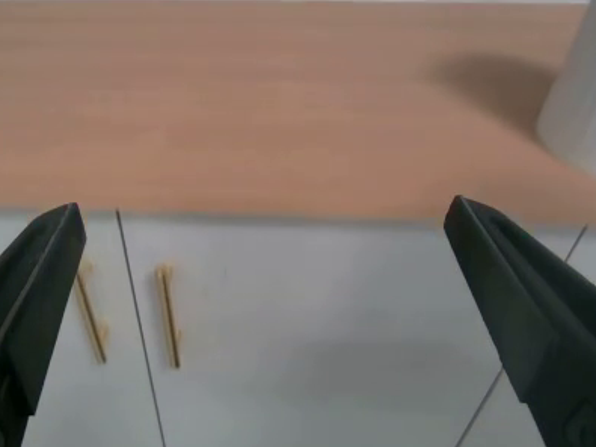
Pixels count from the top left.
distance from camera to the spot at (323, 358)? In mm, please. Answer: 560 mm.
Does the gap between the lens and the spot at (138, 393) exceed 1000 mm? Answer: No.
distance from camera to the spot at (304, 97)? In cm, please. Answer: 55.0 cm.
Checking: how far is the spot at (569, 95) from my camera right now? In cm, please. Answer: 46.0 cm.
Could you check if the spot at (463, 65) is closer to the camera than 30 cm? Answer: No.
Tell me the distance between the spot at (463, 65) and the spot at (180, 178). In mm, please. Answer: 441 mm.
